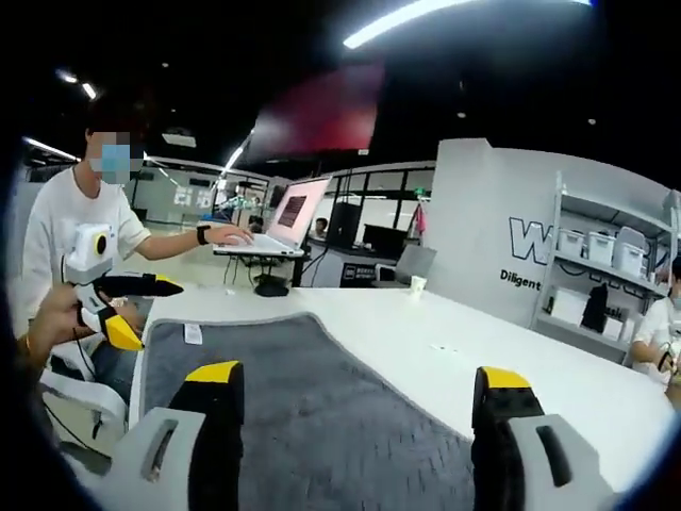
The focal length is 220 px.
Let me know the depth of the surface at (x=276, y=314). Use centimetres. 49.7 centimetres
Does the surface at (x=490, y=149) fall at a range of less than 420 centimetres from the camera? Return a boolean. true
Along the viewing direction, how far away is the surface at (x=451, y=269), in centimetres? 258.6 centimetres
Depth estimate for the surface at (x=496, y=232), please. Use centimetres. 230.8 centimetres
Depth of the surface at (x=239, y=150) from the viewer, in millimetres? 4429 millimetres
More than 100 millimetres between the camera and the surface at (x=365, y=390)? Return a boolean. true
